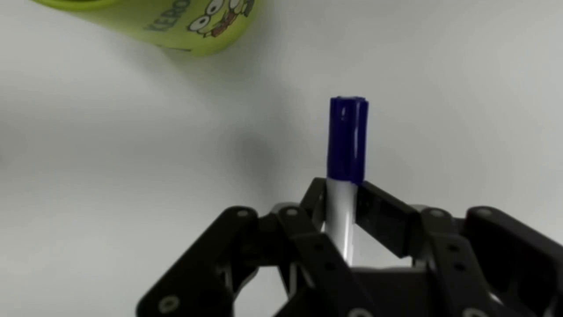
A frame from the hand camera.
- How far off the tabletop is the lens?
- Approximately 7.8 inches.
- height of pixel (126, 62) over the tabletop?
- Approximately 0.0 inches.
